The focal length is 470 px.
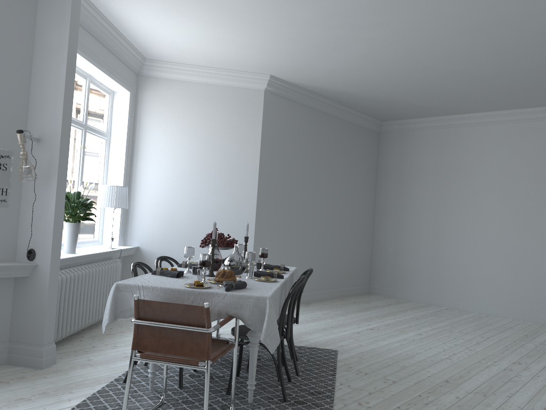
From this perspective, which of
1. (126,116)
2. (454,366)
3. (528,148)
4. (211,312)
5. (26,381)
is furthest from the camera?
(528,148)

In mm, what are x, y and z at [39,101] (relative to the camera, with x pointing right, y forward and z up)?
(-1939, 3921, 856)

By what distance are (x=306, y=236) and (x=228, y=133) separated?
2.15 meters

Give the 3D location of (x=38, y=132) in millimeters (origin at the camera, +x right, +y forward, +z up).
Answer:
(-1943, 3913, 602)

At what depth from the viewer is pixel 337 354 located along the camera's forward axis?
15.8 feet

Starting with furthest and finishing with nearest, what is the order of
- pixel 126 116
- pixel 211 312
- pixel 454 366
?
pixel 126 116, pixel 454 366, pixel 211 312

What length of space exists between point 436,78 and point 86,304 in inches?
202

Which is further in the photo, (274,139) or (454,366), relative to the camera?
(274,139)

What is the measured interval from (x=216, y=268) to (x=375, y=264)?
18.6 feet

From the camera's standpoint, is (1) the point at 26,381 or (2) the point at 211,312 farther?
(1) the point at 26,381

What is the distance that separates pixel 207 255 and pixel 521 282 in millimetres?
6152

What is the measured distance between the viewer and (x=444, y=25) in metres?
4.66

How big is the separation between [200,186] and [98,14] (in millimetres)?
2531

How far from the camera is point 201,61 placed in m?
6.28

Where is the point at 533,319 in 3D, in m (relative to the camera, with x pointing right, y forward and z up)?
(4.04, 7.34, -1.77)

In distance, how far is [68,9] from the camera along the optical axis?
391 centimetres

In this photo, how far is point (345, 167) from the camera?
27.8ft

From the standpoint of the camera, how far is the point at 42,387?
343 centimetres

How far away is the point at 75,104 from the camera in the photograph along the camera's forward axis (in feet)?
17.6

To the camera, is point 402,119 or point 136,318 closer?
point 136,318

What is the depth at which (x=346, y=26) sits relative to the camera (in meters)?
4.84

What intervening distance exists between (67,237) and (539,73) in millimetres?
5824

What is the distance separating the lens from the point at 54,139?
388cm
